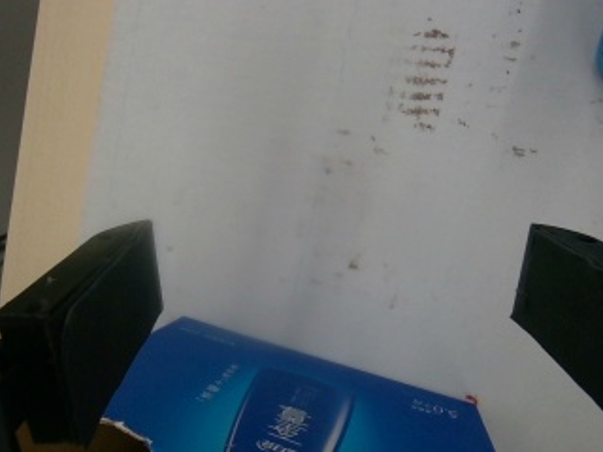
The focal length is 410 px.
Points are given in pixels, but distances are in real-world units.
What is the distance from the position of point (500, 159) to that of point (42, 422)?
1.004ft

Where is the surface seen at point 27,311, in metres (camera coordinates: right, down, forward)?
(-0.041, 0.013, 0.060)

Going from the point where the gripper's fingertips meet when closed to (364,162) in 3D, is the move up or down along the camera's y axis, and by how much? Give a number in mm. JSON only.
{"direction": "up", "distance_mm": 56}

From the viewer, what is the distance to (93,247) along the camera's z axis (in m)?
0.083

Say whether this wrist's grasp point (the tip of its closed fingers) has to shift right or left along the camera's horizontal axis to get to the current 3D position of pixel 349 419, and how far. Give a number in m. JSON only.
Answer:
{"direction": "right", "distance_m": 0.021}

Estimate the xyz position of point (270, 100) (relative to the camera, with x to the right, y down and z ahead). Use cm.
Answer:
(-2.5, -9.9, 32.3)

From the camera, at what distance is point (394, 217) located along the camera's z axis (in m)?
0.312

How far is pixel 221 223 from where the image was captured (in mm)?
337

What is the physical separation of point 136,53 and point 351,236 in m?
0.235

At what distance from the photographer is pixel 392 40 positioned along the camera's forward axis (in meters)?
0.303

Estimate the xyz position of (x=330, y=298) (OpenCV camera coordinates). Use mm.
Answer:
(23, 58, 325)

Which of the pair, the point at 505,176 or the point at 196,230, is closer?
the point at 505,176

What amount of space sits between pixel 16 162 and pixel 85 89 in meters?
0.965

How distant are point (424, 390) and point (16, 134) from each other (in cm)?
125.4

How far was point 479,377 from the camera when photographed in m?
0.308

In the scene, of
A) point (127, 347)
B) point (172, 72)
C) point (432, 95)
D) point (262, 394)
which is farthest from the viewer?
point (172, 72)

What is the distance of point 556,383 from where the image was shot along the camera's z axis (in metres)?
0.299

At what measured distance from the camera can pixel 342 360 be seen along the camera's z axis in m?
0.326

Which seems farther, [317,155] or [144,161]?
[144,161]

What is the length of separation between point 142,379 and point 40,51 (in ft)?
1.075

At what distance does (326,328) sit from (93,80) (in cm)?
29.8

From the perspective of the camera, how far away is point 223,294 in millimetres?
341

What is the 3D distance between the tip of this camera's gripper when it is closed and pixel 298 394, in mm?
180

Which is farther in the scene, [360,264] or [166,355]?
[360,264]

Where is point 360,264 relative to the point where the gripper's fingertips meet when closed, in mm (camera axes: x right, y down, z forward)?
(38, 22, 205)

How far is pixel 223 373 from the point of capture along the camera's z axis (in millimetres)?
265

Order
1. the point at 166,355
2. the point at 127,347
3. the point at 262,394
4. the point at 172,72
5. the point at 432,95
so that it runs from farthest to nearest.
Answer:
the point at 172,72 → the point at 432,95 → the point at 166,355 → the point at 262,394 → the point at 127,347
